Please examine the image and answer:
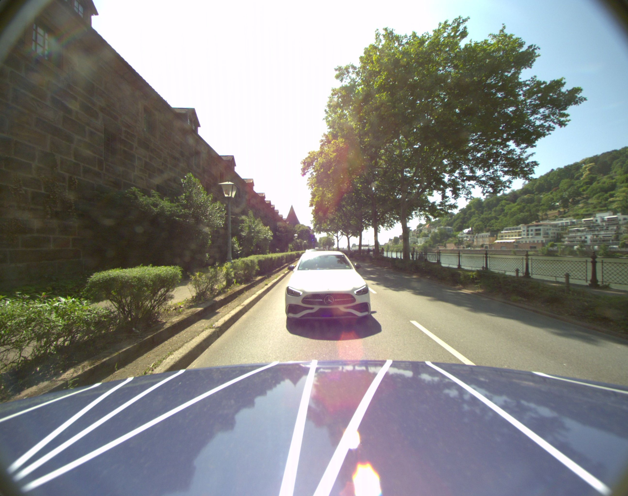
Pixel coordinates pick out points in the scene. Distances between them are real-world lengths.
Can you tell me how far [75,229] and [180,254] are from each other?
3.38m

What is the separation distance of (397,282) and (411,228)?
14147 millimetres

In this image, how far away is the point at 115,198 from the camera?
7834 mm

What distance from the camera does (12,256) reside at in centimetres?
569

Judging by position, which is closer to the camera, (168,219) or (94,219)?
(94,219)

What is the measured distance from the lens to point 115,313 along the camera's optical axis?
3221 millimetres

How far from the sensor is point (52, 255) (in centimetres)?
654

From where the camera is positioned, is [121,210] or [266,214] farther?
[266,214]

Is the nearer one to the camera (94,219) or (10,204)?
(10,204)

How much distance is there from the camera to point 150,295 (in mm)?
3252

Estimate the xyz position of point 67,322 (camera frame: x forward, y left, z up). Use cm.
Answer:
(238, 267, -78)

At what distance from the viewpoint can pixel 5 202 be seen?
5520 millimetres

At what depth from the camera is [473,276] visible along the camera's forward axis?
8.36m

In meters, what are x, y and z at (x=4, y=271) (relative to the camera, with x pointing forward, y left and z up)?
(5.52, 7.77, -0.52)

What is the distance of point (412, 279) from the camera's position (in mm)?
12197

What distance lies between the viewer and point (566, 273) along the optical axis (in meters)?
8.85

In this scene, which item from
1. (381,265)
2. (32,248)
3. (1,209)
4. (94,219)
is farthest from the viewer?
(381,265)

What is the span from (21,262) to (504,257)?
62.0ft

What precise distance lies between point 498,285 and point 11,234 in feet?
45.7

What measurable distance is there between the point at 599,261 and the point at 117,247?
17036mm

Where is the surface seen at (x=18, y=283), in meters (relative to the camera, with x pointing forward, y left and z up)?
(5.74, 7.74, -0.85)

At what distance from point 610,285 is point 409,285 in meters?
6.42

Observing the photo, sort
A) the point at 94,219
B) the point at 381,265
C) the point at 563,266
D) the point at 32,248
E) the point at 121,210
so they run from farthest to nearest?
the point at 381,265
the point at 563,266
the point at 121,210
the point at 94,219
the point at 32,248
